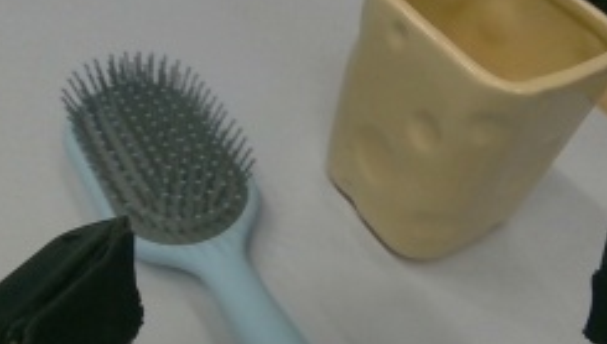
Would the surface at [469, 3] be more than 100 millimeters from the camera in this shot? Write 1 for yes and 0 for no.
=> 1
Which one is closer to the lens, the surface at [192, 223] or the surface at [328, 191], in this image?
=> the surface at [192, 223]
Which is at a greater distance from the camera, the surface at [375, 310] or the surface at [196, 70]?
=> the surface at [196, 70]
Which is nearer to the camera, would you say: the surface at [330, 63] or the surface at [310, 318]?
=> the surface at [310, 318]
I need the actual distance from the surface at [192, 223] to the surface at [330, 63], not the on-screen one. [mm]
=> about 169 millimeters
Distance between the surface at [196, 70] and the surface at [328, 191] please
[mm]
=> about 115 millimeters
